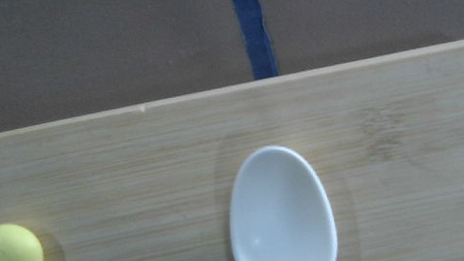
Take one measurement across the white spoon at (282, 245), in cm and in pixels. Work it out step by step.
Actual size ≈ 3.4 cm
Edge pixels: (232, 250), (337, 241)
Size in the image = √((337 − 232)² + (250 − 241)²) = 105 px
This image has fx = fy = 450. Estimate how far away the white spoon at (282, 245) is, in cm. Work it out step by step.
Distance from the camera = focal length × actual size ÷ size in the image = 450 × 3.4 ÷ 105 = 14.6 cm
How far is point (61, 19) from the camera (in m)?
0.163
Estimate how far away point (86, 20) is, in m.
0.163
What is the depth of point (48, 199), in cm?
14.9
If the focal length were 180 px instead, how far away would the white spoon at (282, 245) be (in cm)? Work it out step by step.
Distance from the camera = focal length × actual size ÷ size in the image = 180 × 3.4 ÷ 105 = 5.8 cm
